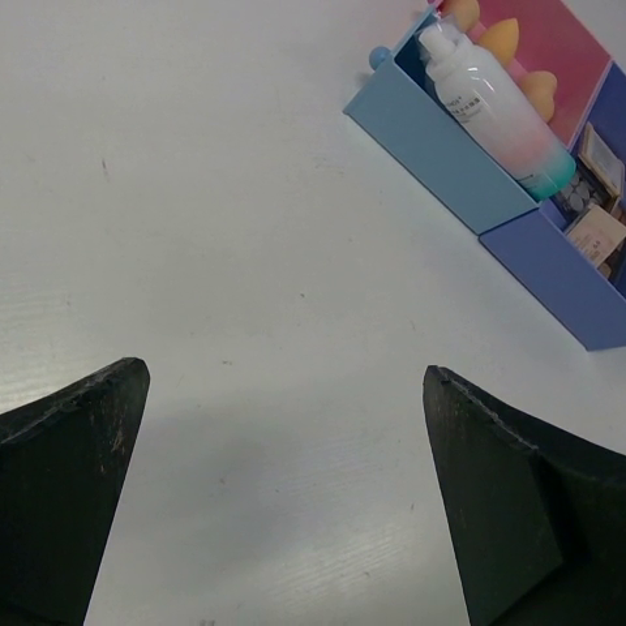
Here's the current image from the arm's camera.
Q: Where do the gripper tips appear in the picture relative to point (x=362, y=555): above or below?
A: Above
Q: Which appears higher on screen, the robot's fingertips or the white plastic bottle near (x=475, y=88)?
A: The white plastic bottle near (x=475, y=88)
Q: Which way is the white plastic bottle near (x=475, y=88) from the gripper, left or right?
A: Right
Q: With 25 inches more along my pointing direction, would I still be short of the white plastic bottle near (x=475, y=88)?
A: No
